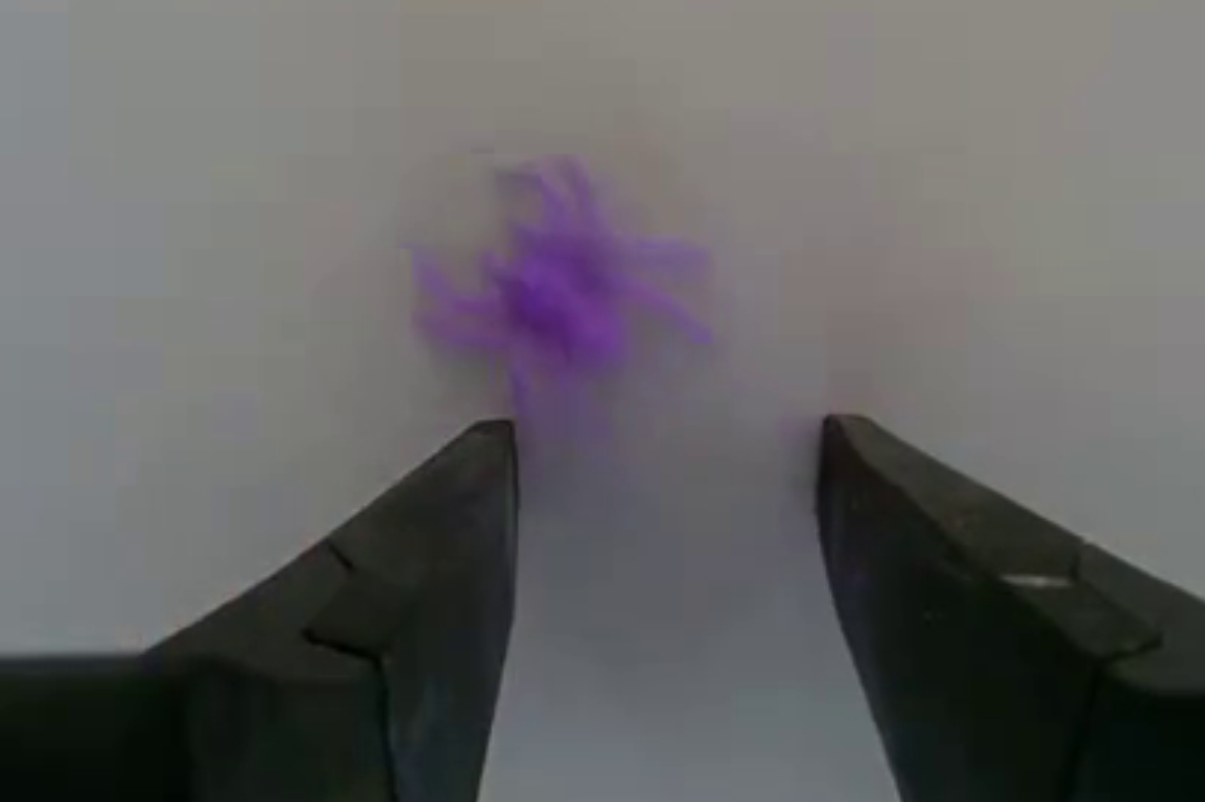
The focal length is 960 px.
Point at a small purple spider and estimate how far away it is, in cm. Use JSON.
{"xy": [546, 321], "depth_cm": 10.8}
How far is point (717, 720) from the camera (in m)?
0.106
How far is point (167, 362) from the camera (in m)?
0.110
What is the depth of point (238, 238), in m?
0.110
